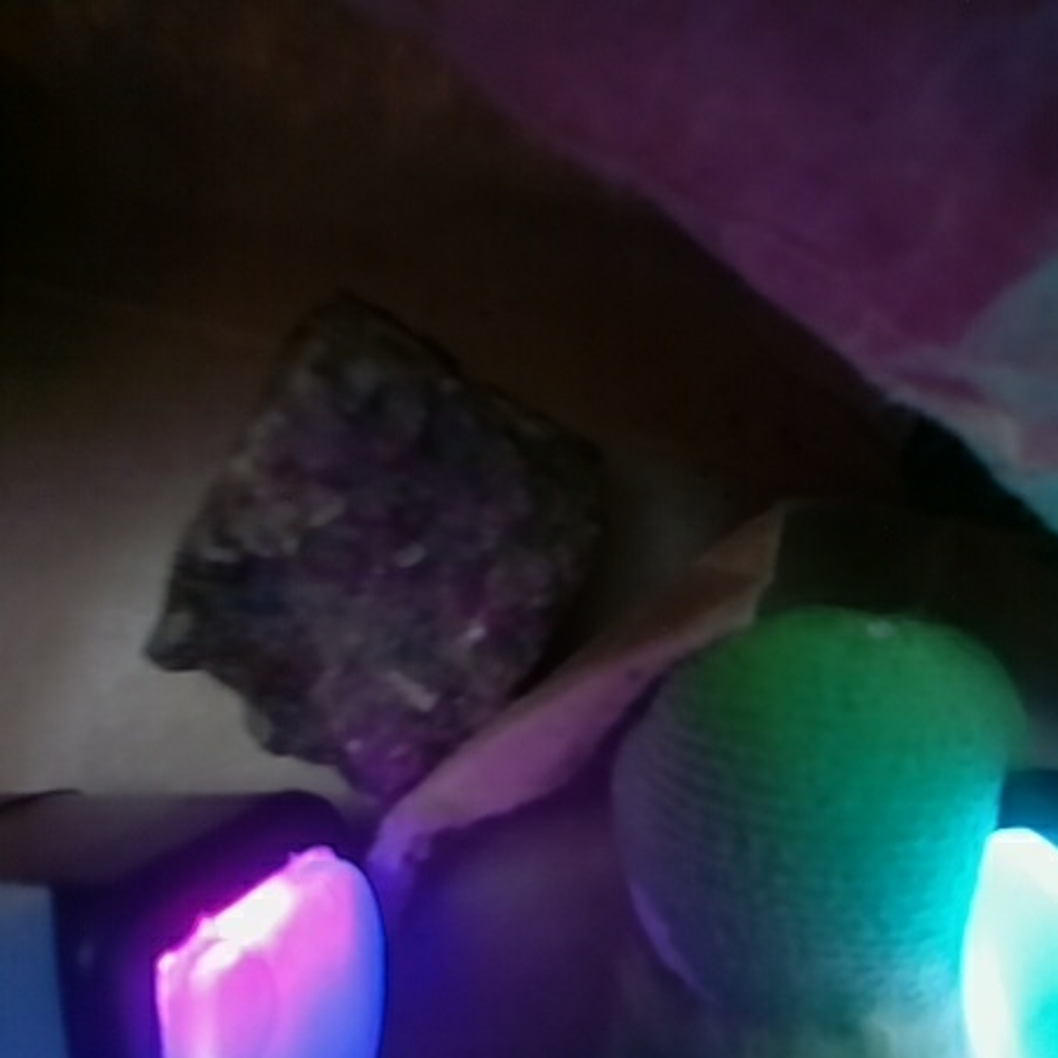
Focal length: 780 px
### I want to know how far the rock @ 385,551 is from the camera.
approximately 5.0 cm

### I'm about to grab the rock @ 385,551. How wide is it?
approximately 2.4 cm

